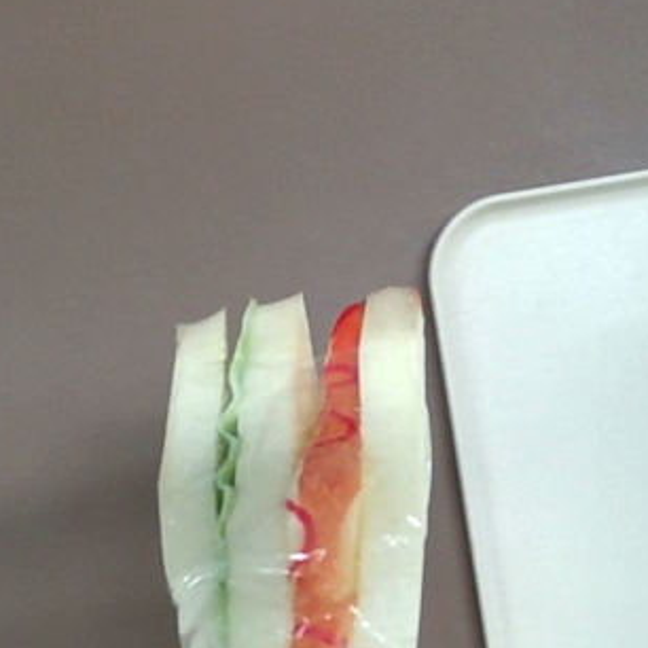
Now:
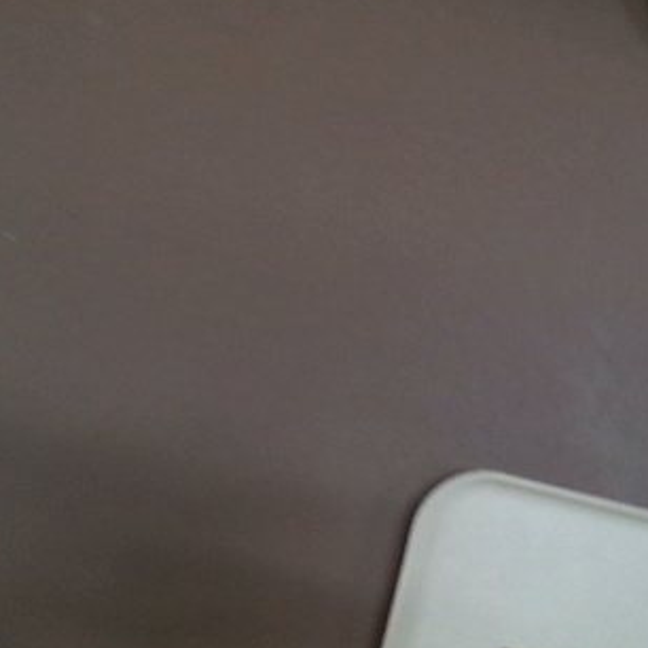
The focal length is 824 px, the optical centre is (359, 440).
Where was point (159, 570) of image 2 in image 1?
hidden
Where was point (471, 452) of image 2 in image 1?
[456, 191]
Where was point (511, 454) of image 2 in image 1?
[497, 175]
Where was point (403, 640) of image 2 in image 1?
[469, 405]
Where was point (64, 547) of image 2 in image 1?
[102, 463]
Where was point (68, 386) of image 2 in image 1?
[30, 304]
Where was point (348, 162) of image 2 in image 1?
out of view
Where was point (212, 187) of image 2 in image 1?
[78, 34]
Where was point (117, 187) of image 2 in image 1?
out of view
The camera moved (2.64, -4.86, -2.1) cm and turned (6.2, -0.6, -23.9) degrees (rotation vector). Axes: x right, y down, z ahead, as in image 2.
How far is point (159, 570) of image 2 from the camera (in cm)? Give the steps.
Match in image 1: hidden, so can't triangulate
Depth ≈ 39.1 cm
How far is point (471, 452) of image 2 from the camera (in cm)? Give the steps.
Match in image 1: (456, 191)
Lens distortion: small
With the camera's turn undone = (456, 191) rotated by (-6.2, 0.6, 23.9) degrees = (535, 343)
Disparity in y = 343 - 452 = -109 px
Pixels from centre = 343 - 440 = -97 px
Depth = (focal length · move down - pixels from centre · move ahead) / disparity = (824 · (-4.86) - (-97) · (-2.1)) / (-109) = (-4004.64 - 203.7) / (-109) = -4208.34 / (-109) = 38.6 cm
